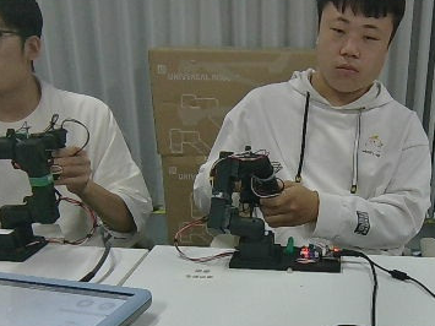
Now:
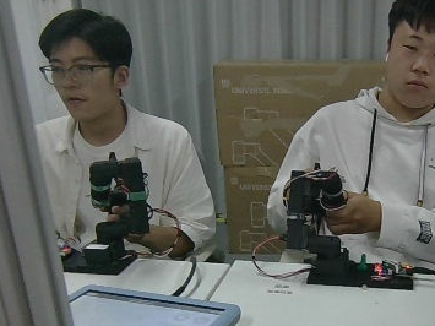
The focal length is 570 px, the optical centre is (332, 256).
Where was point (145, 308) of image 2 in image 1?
[46, 294]
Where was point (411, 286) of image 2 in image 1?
[338, 269]
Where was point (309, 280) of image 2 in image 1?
[231, 263]
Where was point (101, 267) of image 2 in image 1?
[4, 254]
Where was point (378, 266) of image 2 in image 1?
[304, 249]
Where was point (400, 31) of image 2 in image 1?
[327, 13]
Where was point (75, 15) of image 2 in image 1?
out of view
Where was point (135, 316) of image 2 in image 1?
[33, 303]
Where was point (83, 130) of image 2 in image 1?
out of view
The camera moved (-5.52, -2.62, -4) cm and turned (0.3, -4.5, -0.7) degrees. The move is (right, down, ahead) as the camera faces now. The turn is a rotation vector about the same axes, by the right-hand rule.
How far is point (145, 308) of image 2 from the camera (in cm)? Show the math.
In image 1: (46, 294)
Lens distortion: small
With the camera's turn undone = (46, 294) rotated by (-0.3, 4.5, 0.7) degrees = (99, 293)
Disparity in x = 99 − 145 = -46 px
Pixels from centre = 99 − 332 = -233 px
Depth = (focal length × move right − pixels from centre × move ahead) ÷ disparity = (570 × (-5.52) − (-233) × (-4)) ÷ (-46) = (-3146.4 − 932) ÷ (-46) = -4078.4 ÷ (-46) = 88.7 cm
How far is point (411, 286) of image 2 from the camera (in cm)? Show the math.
In image 1: (338, 269)
Lens distortion: small
With the camera's turn undone = (338, 269) rotated by (-0.3, 4.5, 0.7) degrees = (383, 272)
Disparity in x = 383 − 411 = -28 px
Pixels from centre = 383 − 332 = 51 px
Depth = (focal length × move right − pixels from centre × move ahead) ÷ disparity = (570 × (-5.52) − 51 × (-4)) ÷ (-28) = (-3146.4 − (-204)) ÷ (-28) = -2942.4 ÷ (-28) = 105.1 cm
